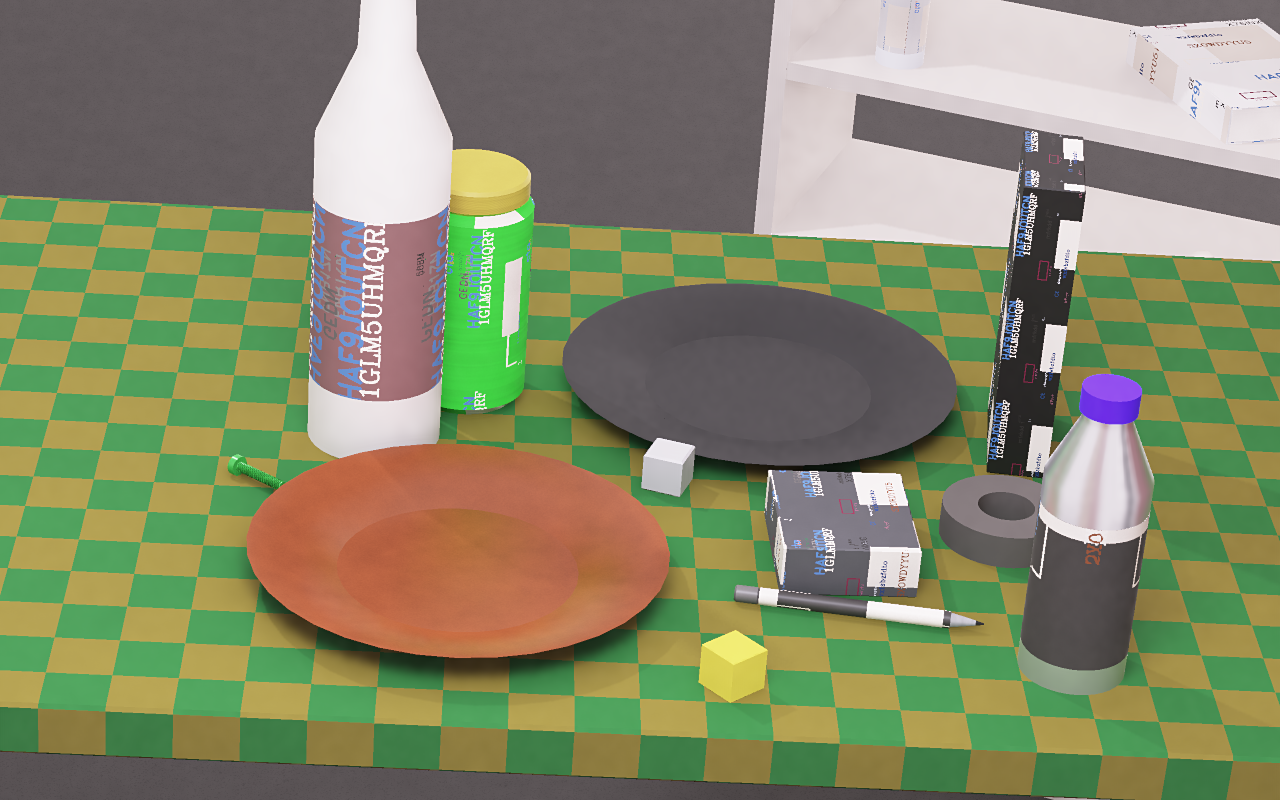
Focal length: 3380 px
Say the depth of the bottle at (1088, 546). Measure in centimetres. Reply in plain English.
I'd say 171 centimetres.
Could you estimate how far the bolt at (242, 466) is from the camera? Measure in centimetres. Reply in plain English.
Roughly 189 centimetres.
Find the distance between the box at (1035, 303) and the camera. Measure in centimetres. Reply in plain English.
Roughly 190 centimetres from the viewpoint.
When you look at this picture and think about how far things are from the camera, which would you say is nearer, point (698, 698) or point (784, 319)? Reply in plain English.
Point (698, 698), I think.
Which is further into the scene, the jar at (486, 282) or point (68, 86)? Reply in plain English.
Point (68, 86) is more distant.
Work out how far point (1002, 451) is from the camera's viewpoint. Measure in centimetres. Reply in plain English.
About 195 centimetres from the camera.
How far from the camera would you say point (753, 454) is? Measure in centimetres. Reply in plain English.
Roughly 193 centimetres.
depth of point (421, 120)
Measure in centimetres. Reply in plain English.
That's 184 centimetres.
